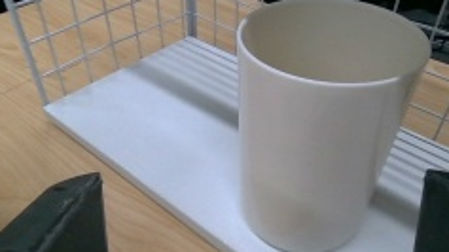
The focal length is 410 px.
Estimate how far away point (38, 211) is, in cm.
7.4
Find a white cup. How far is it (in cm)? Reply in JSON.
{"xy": [332, 55], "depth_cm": 19.6}
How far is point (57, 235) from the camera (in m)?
0.069
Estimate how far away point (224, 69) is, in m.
0.340
